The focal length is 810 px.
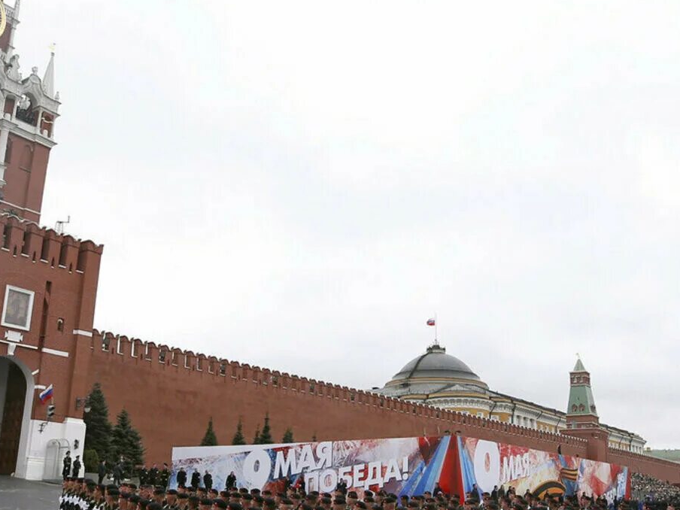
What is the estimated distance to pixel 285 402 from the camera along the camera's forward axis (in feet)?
138

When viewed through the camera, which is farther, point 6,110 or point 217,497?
point 6,110

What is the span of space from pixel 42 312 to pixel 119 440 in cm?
618

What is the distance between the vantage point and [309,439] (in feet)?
139

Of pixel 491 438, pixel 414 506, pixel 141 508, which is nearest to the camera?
pixel 141 508

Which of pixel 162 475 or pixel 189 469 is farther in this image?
pixel 189 469

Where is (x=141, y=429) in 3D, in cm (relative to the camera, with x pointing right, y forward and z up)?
(-879, 3630, -787)

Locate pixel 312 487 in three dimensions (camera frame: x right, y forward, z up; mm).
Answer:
(-861, 25945, -7560)

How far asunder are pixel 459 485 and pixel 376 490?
4017 mm

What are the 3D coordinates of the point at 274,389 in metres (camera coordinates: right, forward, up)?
(-3.32, 41.84, -7.03)

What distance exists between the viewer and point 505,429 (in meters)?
54.1

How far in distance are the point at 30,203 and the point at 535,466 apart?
95.6ft

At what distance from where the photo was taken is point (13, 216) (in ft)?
112

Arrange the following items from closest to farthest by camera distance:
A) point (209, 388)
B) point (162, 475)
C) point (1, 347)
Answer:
point (162, 475), point (1, 347), point (209, 388)

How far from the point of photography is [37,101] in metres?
46.4

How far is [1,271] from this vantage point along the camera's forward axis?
107 feet

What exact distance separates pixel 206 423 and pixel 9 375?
8.88 m

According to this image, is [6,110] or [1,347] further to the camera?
[6,110]

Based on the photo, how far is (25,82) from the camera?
152ft

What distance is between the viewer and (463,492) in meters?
28.8

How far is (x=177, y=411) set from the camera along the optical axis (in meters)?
37.8

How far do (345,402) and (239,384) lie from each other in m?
7.11

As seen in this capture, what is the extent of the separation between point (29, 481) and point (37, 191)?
1869 centimetres
